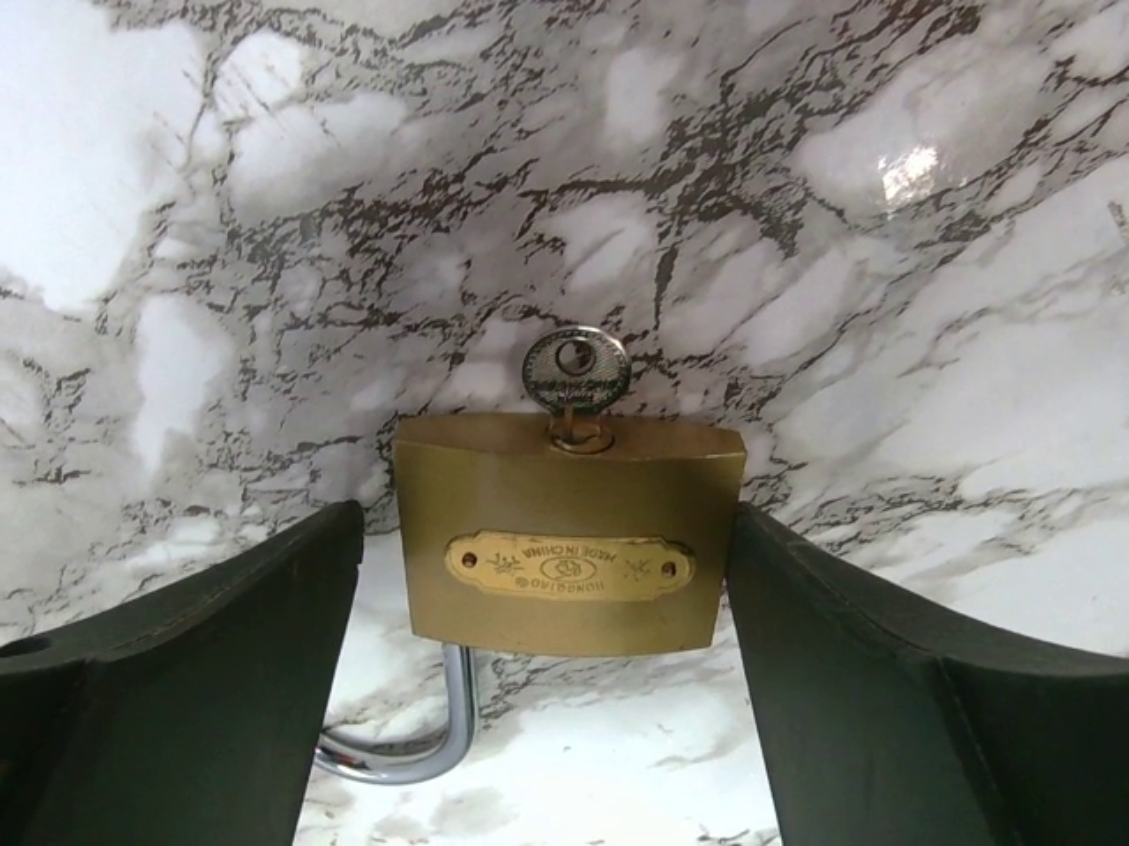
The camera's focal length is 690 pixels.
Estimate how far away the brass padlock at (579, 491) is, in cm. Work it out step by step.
Actual size ≈ 6.6 cm
Endpoints: (397, 491), (738, 491)
Size in the image = 738 - 397 = 341 px
Distance = focal length * actual size / size in the image = 690 * 6.6 / 341 = 13.4 cm
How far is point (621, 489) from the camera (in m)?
0.127
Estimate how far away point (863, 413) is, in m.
0.140
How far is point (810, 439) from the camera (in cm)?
14.3
